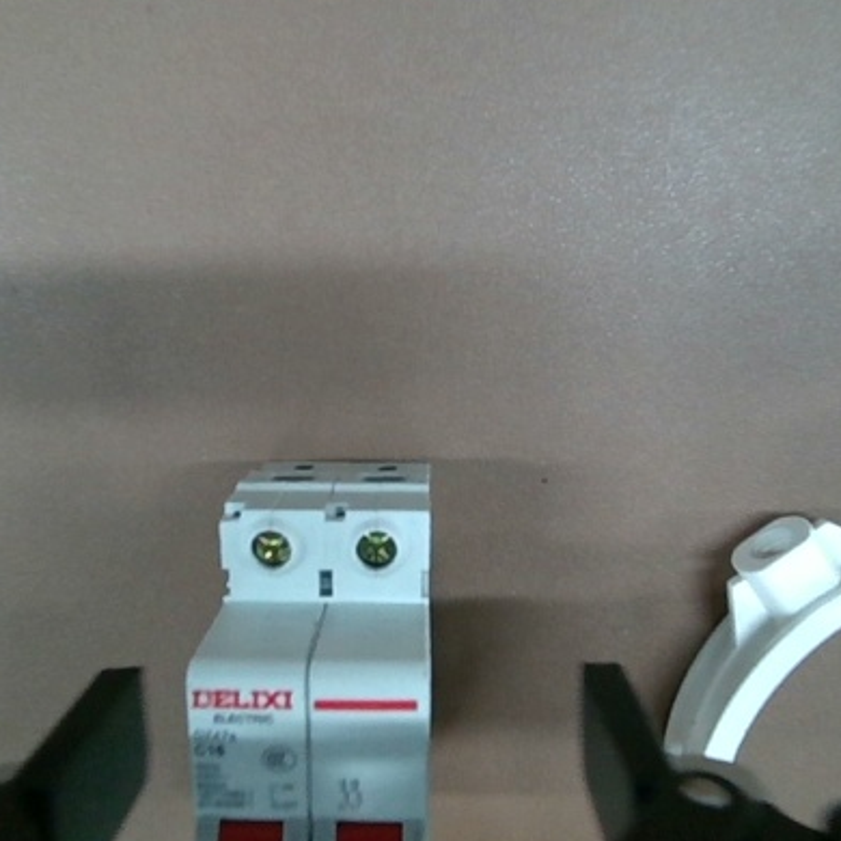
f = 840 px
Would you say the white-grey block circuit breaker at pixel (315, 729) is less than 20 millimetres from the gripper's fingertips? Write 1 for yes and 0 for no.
0

